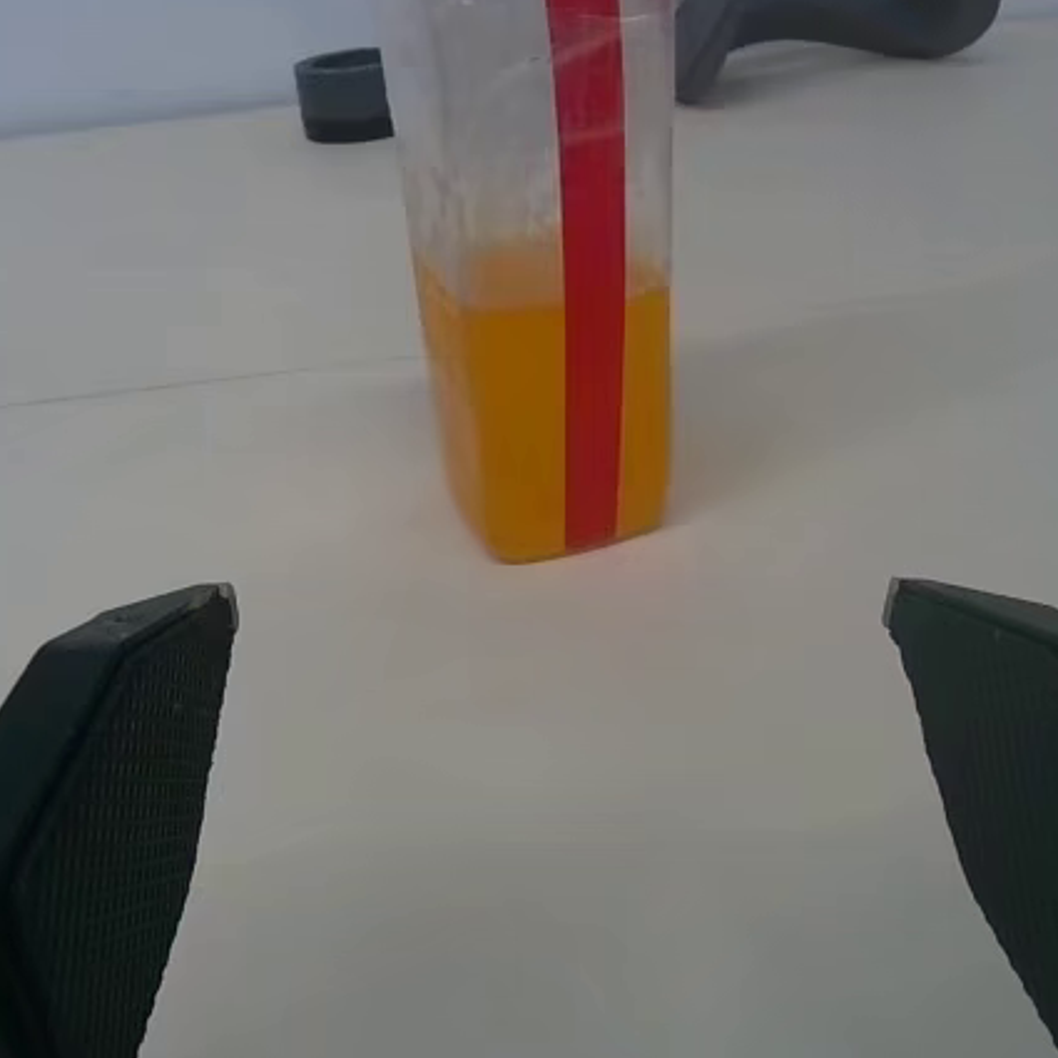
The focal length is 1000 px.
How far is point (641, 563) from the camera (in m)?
0.222
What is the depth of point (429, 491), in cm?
25.1
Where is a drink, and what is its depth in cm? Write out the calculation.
Location: (536, 426)
Opposite edges: (408, 247), (670, 241)
Size in the image = sqrt((670 - 408)**2 + (247 - 241)**2) = 262 px
Real size ~ 4.9 cm
Depth = focal length * real size / size in the image = 1000 * 4.9 / 262 = 18.7 cm
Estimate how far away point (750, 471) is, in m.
0.245
